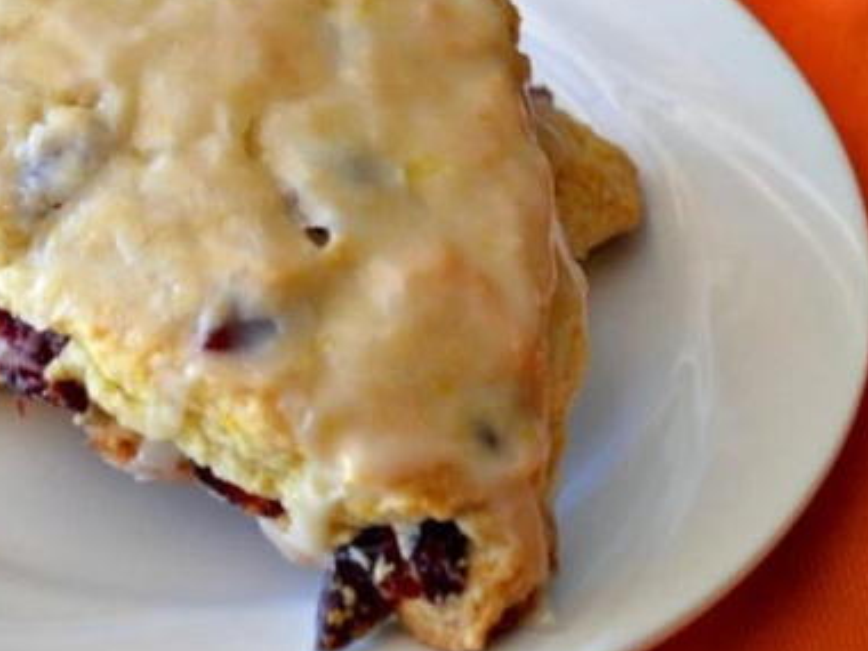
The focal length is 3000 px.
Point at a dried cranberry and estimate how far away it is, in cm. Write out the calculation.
Position in the image: (387, 579)
Edge pixels: (318, 617), (464, 535)
Size in pixels = sqrt((464 - 318)**2 + (617 - 535)**2) = 167 px
Actual size ~ 2.0 cm
Distance = focal length * actual size / size in pixels = 3000 * 2.0 / 167 = 35.9 cm
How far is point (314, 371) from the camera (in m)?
0.36
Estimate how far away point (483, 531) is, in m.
0.36
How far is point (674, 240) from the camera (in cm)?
42.4
